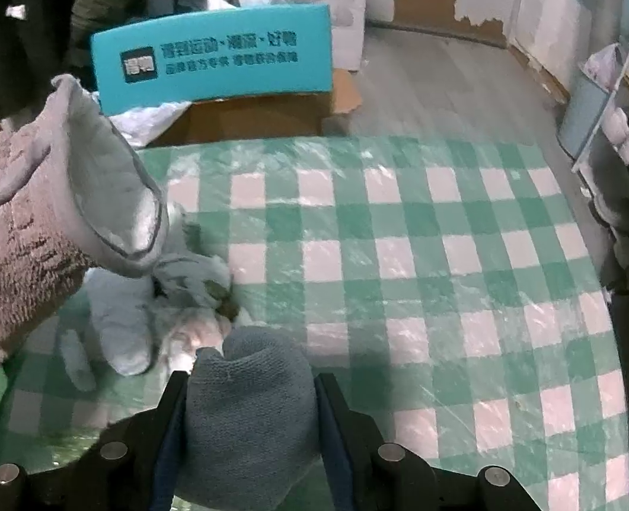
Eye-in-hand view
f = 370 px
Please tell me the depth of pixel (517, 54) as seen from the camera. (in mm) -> Around 1331 millimetres.
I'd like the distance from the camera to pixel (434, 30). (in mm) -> The depth is 1371 millimetres.
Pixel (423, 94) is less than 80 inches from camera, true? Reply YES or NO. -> YES.
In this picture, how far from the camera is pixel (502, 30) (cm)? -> 132.6 centimetres or so.
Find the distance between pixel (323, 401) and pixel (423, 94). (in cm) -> About 118.4 centimetres, straight-line.
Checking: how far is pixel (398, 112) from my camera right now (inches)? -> Its depth is about 39.7 inches.
